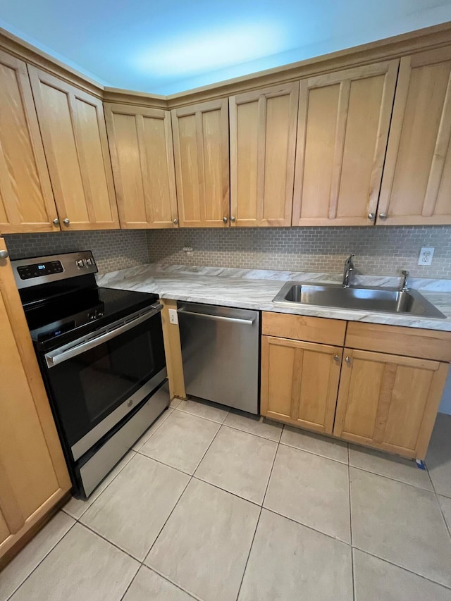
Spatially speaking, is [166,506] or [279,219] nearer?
[166,506]

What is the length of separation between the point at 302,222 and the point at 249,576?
177cm

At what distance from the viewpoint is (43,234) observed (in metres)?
1.55

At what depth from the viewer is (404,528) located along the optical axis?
45.5 inches

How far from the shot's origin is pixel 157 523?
47.4 inches

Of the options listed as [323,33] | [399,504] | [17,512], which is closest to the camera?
[17,512]

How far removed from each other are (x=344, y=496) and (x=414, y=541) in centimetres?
29

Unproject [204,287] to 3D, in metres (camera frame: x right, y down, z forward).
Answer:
(-0.15, -0.09, 1.82)

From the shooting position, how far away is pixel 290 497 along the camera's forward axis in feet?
4.28

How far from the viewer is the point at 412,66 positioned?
1.21 meters

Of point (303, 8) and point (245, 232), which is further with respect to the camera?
point (245, 232)

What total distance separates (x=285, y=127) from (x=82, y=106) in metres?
1.20

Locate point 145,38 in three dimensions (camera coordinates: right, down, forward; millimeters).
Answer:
(-479, -1569, 1479)

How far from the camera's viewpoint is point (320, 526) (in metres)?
1.17

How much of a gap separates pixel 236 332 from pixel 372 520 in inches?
44.8

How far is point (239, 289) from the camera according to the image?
176 cm

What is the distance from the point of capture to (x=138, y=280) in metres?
2.08

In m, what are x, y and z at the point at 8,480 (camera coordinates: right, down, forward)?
(-0.88, 0.73, 1.00)

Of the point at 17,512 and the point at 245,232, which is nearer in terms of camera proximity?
the point at 17,512

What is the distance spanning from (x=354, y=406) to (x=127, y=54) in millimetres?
2647

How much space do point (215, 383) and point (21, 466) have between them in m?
1.10

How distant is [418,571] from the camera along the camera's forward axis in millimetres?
1014

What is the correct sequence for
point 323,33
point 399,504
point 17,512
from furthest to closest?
point 323,33
point 399,504
point 17,512
